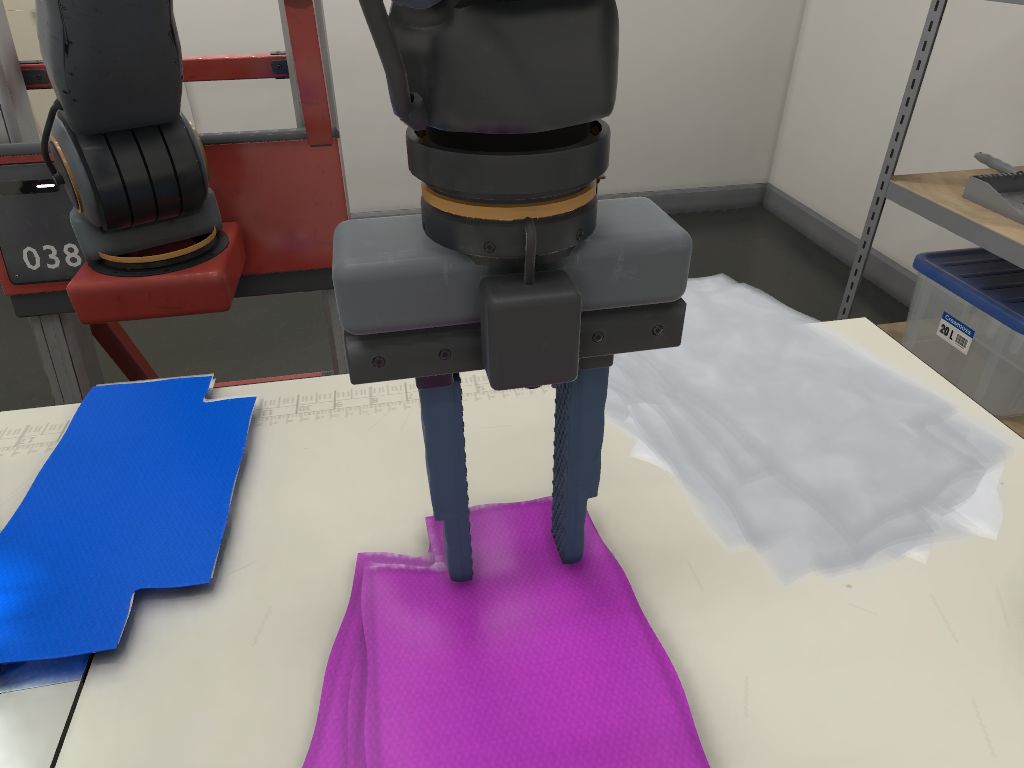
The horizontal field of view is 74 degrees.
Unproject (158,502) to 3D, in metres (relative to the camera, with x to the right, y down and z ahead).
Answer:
(-0.200, 0.067, 0.385)

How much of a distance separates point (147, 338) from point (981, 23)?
252.3cm

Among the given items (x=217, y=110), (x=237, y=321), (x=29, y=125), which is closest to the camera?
(x=29, y=125)

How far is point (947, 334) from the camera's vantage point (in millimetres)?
1620

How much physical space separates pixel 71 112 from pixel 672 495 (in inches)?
25.44

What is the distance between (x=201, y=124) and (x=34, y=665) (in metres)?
2.47

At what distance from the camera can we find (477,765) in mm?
257

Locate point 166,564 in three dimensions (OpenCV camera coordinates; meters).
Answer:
(-0.177, 0.092, 0.348)

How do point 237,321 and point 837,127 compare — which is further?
point 837,127

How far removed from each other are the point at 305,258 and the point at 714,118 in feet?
7.55

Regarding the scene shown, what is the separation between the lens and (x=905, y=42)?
6.881 feet

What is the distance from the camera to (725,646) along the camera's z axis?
1.041 ft

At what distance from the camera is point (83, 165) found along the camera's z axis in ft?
2.26

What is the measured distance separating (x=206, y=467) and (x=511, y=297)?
0.28 meters

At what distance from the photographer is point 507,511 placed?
37.2 cm

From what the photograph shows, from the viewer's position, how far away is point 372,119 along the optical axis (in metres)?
2.48

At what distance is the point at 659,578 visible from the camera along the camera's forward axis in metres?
0.35

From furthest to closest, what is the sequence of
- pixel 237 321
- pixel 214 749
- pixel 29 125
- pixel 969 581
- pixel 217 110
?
pixel 217 110, pixel 237 321, pixel 29 125, pixel 969 581, pixel 214 749

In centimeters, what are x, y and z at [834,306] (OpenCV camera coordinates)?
(104.4, -25.1, 220.1)

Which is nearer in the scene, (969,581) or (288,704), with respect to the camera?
(288,704)

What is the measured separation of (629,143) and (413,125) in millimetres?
2704

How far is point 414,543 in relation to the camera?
37.1cm
